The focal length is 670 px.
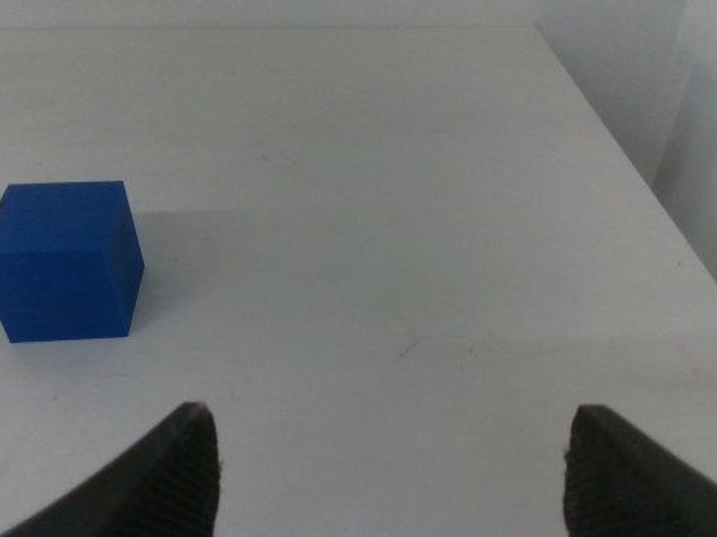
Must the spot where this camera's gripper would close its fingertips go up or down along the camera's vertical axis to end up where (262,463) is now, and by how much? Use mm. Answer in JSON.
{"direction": "down", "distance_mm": 42}

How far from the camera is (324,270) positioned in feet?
1.126

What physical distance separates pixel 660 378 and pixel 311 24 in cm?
44.1

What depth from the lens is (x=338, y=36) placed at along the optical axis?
58.8 centimetres

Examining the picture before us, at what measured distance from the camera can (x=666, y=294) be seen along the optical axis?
33.3cm

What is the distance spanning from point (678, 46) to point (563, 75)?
0.553 feet

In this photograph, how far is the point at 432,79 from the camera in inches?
20.58

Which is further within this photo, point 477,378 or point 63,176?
point 63,176

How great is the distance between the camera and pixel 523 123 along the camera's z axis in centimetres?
47.0

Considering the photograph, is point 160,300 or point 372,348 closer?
point 372,348

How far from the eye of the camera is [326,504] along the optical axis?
242mm

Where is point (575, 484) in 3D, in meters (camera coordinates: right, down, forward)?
(0.036, 0.036, 0.113)

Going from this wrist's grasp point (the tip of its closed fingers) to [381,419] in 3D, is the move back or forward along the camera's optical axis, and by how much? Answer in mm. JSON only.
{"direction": "forward", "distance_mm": 153}

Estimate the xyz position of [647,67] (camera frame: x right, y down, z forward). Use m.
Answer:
(0.279, -0.194, 0.655)

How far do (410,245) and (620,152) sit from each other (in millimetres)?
175

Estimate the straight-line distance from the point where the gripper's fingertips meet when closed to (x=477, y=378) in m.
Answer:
0.177

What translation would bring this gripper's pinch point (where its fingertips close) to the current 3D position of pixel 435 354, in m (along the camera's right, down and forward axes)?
(0.027, 0.007, 0.181)

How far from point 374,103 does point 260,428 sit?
11.56 inches

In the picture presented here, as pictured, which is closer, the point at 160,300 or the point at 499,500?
the point at 499,500

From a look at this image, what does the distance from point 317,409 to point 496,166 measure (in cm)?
22.0

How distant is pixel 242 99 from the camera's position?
19.33 inches

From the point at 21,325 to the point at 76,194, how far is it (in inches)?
2.43

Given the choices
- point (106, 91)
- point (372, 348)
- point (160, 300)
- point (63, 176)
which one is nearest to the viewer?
point (372, 348)

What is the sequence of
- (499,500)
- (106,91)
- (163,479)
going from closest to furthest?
(163,479)
(499,500)
(106,91)

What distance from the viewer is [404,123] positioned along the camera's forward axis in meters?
0.468

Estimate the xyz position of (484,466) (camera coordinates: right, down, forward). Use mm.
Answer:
(48, 75, 256)

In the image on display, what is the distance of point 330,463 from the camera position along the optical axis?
0.256 m
